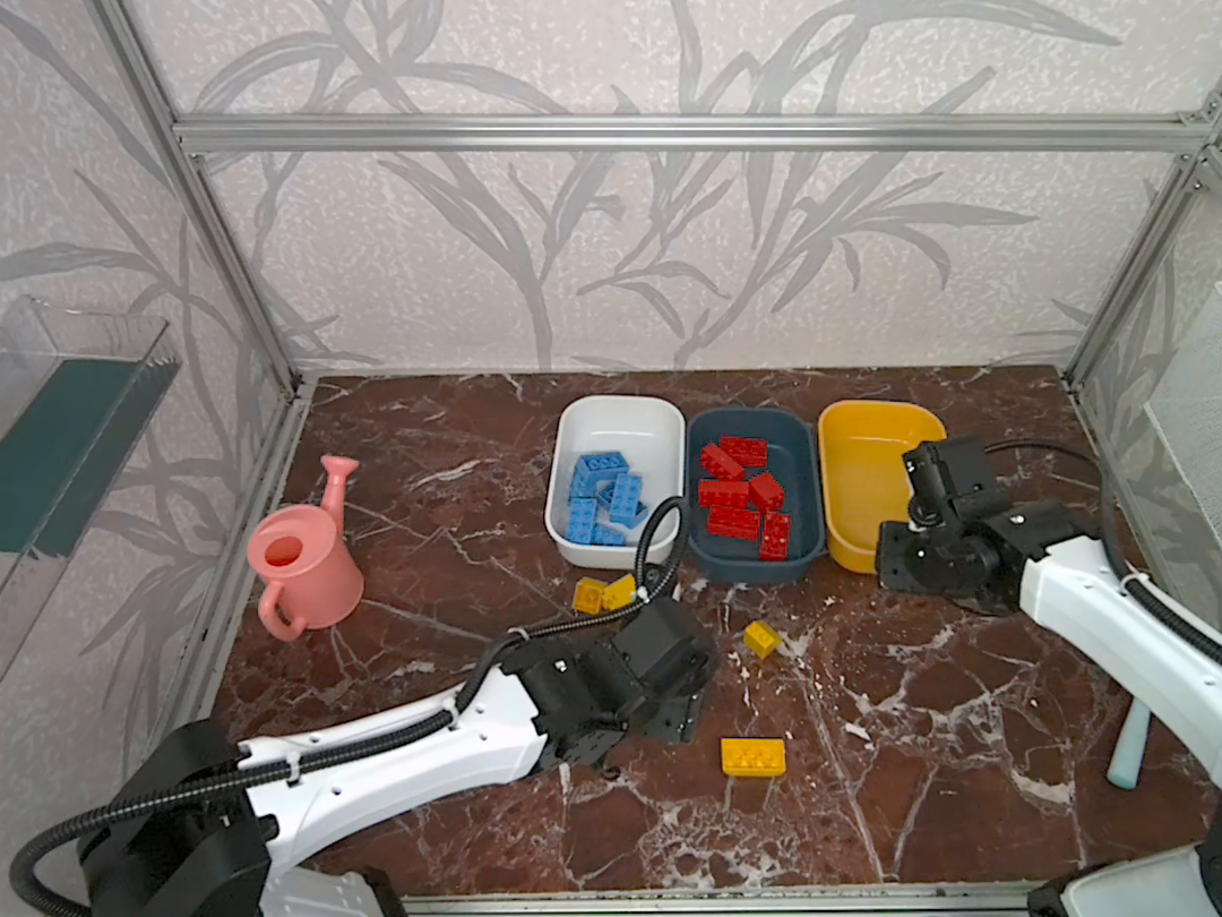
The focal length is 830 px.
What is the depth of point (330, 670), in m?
0.942
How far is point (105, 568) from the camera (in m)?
0.877
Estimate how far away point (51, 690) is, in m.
0.802
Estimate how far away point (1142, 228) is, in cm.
107.7
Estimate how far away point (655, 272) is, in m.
1.141
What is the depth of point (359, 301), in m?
1.168
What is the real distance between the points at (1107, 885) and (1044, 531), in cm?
26.4
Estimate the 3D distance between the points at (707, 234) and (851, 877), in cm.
76.6
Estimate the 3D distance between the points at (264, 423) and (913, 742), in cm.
97.6
